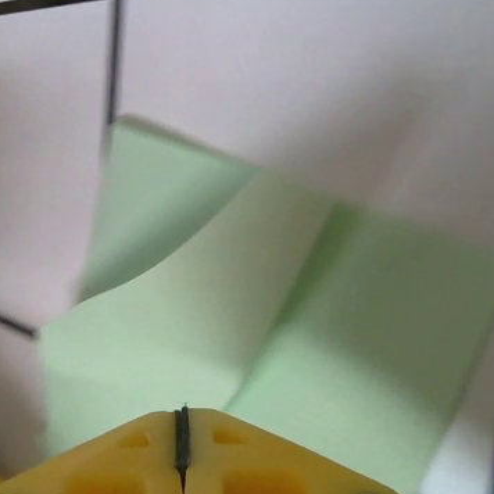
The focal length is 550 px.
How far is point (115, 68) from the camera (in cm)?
14.1
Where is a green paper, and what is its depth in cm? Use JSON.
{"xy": [376, 339], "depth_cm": 10.4}
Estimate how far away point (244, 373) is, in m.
0.123
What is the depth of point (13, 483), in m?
0.068
